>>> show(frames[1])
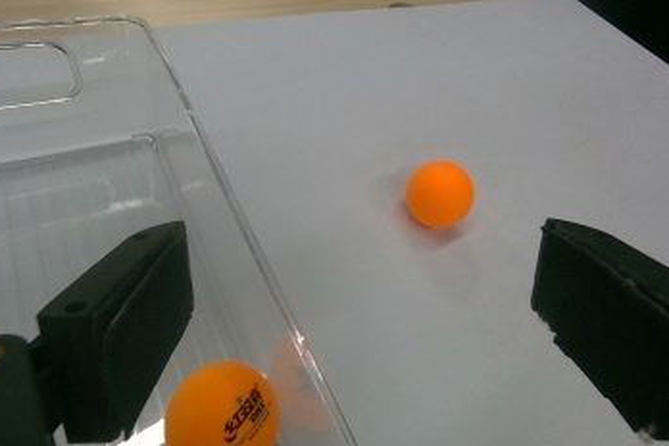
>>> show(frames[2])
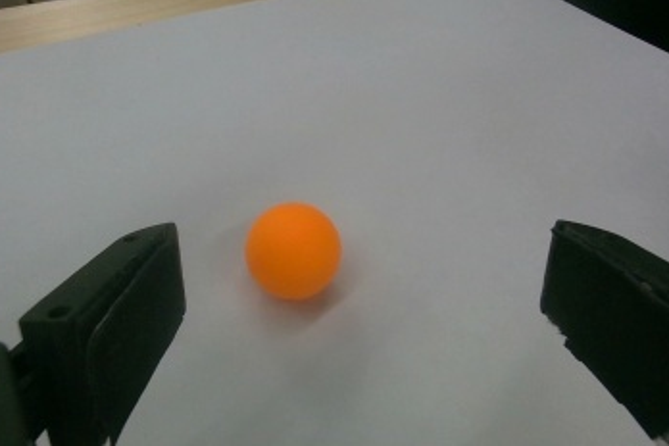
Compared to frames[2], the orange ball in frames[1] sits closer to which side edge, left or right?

Right

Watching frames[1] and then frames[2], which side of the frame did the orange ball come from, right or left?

Right

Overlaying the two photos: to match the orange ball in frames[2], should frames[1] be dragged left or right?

Left

